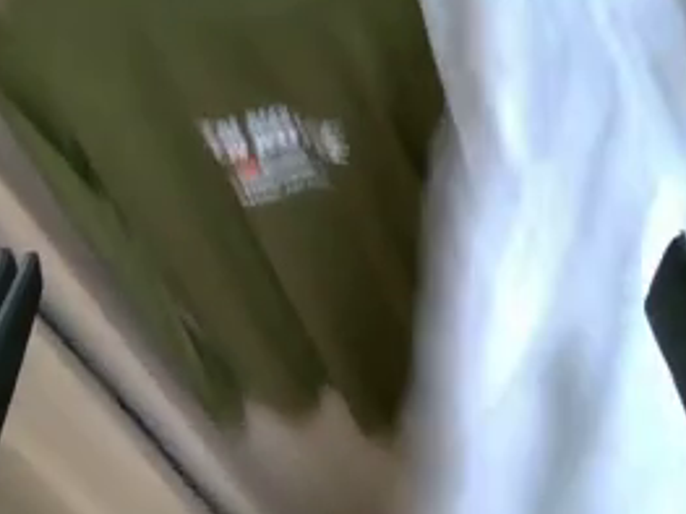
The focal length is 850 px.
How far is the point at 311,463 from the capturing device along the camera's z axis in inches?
46.14

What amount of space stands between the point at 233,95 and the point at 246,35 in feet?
0.189

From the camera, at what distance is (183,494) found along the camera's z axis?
0.987 meters

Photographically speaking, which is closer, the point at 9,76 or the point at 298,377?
the point at 9,76

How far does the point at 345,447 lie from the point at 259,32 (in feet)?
2.202

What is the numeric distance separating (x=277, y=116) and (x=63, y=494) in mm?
550

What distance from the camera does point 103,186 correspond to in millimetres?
819

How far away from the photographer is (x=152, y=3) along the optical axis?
2.171 ft

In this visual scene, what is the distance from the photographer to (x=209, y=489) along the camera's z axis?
102.4 centimetres

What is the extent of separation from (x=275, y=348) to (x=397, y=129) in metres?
0.309

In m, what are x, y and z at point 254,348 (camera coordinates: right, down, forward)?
(-0.097, 0.098, 0.904)

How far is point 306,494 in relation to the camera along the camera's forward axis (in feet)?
3.882

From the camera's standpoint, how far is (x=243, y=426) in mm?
1042

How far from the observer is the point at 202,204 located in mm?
780

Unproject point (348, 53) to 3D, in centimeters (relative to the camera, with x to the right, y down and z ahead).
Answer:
(0.2, -15.3, 65.4)

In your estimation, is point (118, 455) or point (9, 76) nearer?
point (9, 76)

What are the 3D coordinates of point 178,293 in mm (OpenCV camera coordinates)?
(-175, 38, 888)

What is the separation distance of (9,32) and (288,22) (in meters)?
0.252

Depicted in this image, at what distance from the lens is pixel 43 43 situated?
71.3cm
